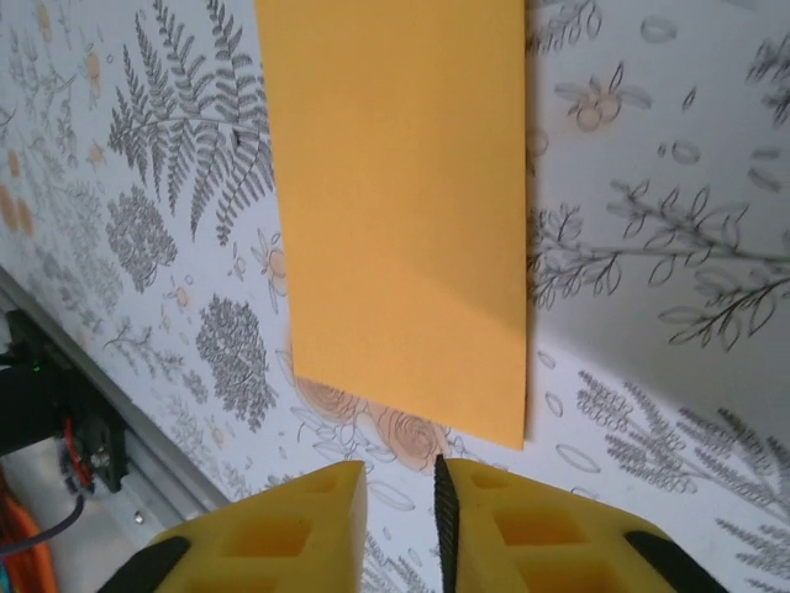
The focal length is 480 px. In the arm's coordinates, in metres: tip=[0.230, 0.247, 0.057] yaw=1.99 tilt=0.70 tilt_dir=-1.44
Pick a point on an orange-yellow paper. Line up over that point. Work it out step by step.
Orange-yellow paper: pixel (396, 98)
Where the gripper would land: (512, 393)
Offset right in the picture ≈ -0.036 m
Offset up in the picture ≈ 0.077 m
Picture right, in the arm's axes = (cos(yaw), sin(yaw)) = (cos(1.99), sin(1.99)) = (-0.407, 0.913)
Picture up, in the arm's axes = (-sin(yaw), cos(yaw)) = (-0.913, -0.407)
Move = offset right · picture right + offset up · picture up = -0.036 · (-0.407, 0.913) + 0.077 · (-0.913, -0.407) = (-0.056, -0.064) m
Target = tip + move = (0.230, 0.247) + (-0.056, -0.064) = (0.174, 0.183) m
Length of the move = √((-0.056)² + (-0.064)²) = 0.085 m
Already lined up (within 0.02 m)? 0.085 ≥ 0.02, so no
